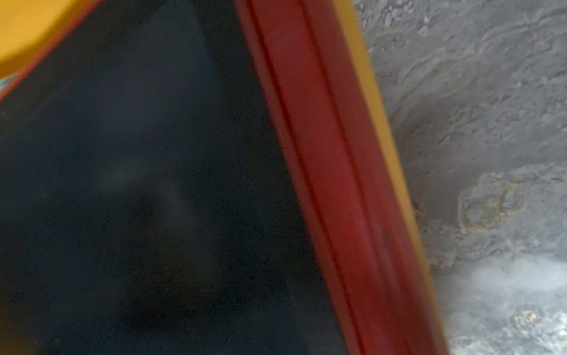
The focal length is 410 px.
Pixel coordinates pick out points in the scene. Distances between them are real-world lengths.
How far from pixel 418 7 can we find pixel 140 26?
0.311ft

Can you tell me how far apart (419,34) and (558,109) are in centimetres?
4.9

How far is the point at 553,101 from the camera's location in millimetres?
132

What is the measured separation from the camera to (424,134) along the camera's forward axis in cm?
14.4

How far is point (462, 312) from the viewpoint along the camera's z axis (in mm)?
145

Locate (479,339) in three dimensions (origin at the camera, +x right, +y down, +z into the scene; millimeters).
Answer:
(70, 55, 144)

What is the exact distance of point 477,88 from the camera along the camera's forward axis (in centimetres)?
13.8

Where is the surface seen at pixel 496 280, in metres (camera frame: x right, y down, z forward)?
(0.074, 0.034, 0.141)

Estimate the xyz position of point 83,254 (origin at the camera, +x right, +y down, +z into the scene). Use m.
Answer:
(-0.064, 0.023, 0.127)

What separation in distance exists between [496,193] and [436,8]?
0.201 feet

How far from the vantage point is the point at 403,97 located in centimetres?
14.6

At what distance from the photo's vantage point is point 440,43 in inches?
5.54

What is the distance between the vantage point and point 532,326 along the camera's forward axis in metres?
0.138

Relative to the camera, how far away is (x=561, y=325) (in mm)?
136

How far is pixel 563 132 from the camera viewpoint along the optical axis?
132mm
